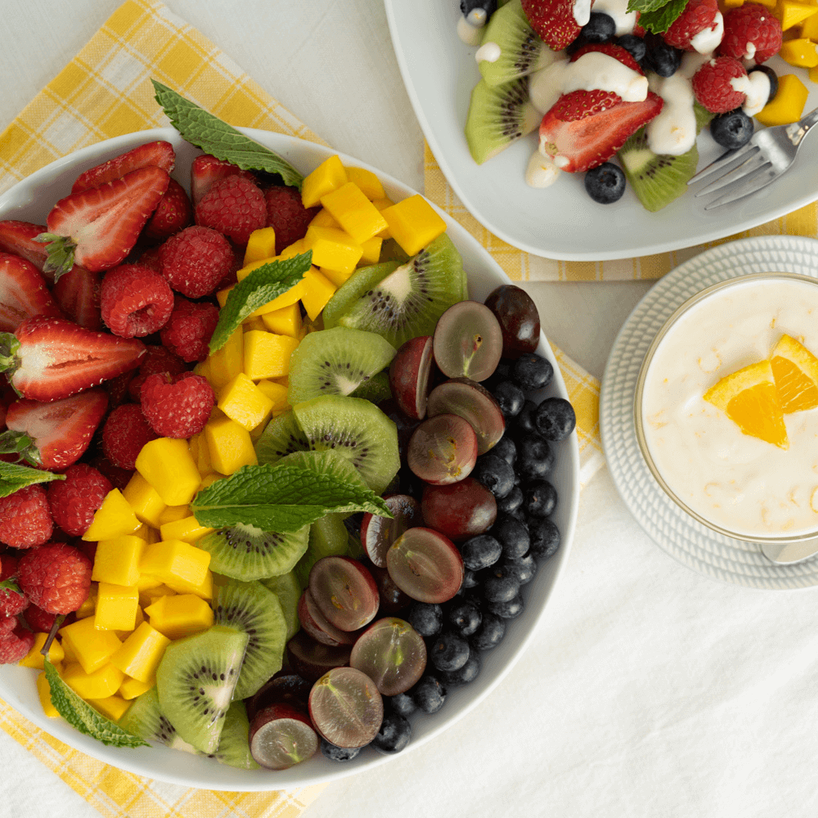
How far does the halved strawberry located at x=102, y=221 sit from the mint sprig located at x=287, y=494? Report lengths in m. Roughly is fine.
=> The distance is about 0.10 m.
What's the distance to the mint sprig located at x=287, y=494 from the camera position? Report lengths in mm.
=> About 287 mm.
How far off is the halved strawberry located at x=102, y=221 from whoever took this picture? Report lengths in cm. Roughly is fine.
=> The depth is 31 cm.
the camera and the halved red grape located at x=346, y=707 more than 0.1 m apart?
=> yes
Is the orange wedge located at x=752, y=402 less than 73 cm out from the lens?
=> yes
